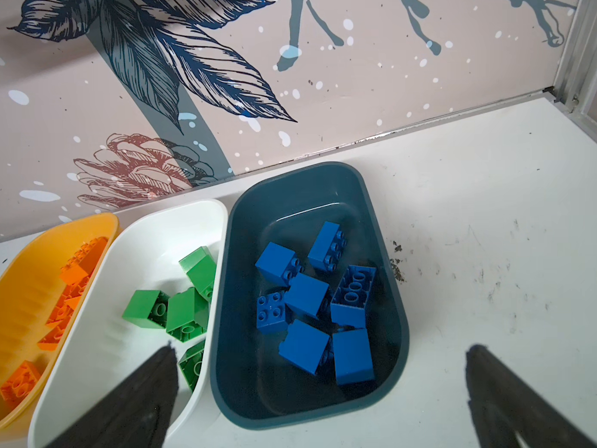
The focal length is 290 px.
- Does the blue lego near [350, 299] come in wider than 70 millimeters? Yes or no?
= no
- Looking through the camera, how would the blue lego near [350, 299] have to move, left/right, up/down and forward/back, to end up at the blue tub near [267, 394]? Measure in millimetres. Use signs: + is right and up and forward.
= (-78, -83, -2)
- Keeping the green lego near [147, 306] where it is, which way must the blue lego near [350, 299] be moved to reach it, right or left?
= left
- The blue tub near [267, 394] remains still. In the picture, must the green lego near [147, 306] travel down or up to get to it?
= down
